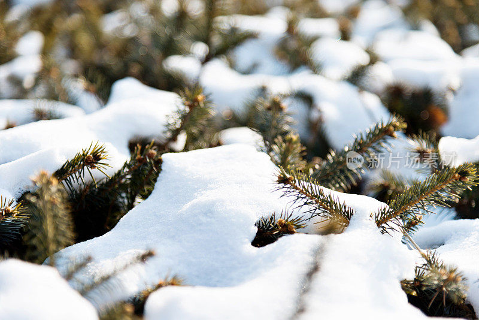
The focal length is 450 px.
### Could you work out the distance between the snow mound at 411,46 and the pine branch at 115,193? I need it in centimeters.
76.7 cm

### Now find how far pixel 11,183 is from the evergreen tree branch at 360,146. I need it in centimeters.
48.6 cm

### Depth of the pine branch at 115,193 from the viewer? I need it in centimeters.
63.3 cm

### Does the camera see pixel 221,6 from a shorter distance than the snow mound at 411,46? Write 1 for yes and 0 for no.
1

